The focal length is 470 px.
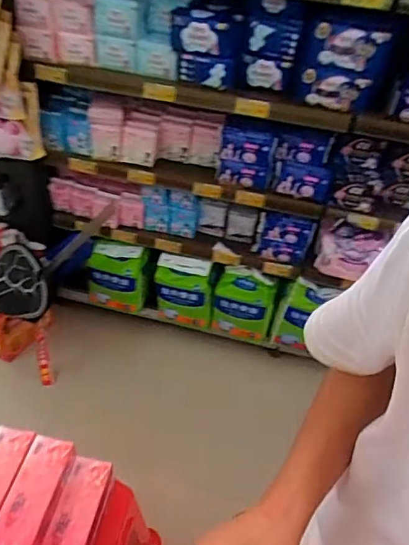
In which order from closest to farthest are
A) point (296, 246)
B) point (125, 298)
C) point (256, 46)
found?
point (256, 46), point (296, 246), point (125, 298)

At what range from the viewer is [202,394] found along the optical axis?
1813 mm

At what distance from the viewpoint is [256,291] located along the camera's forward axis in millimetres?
1541

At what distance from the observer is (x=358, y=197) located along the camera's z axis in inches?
52.06

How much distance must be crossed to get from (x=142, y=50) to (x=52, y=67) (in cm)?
23.6

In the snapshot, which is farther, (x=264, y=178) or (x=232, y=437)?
(x=232, y=437)

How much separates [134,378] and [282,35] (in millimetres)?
1205

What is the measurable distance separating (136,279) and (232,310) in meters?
0.338

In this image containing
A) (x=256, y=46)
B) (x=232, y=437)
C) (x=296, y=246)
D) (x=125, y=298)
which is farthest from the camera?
(x=232, y=437)

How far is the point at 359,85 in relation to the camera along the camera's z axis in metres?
1.132

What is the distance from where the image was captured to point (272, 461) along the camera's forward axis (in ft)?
6.076

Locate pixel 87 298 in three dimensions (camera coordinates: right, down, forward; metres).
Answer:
(-0.442, 0.098, 1.745)

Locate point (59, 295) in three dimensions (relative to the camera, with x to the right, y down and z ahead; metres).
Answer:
(-0.550, 0.088, 1.750)

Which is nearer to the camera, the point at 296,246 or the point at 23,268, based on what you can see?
the point at 23,268

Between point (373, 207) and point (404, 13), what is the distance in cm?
48.5

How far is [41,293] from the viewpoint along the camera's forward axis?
1.333 m

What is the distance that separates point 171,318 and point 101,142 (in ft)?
2.149

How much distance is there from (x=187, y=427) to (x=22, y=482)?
109.6 centimetres

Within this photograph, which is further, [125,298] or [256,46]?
[125,298]

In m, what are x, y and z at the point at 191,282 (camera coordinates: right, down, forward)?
(-0.043, 0.033, 1.553)

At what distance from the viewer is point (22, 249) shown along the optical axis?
4.367 ft

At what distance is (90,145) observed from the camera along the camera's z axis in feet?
4.492

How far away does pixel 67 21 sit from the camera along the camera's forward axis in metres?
1.104
